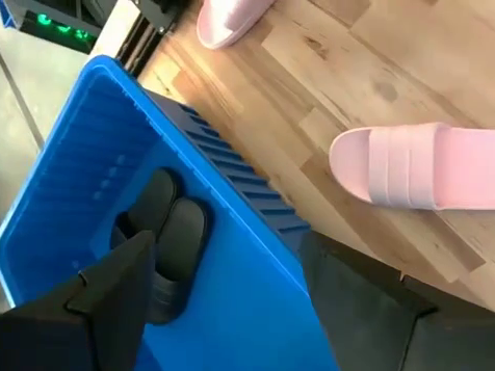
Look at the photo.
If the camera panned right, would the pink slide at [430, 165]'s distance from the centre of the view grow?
No.
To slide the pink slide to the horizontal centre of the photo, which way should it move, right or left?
Left.
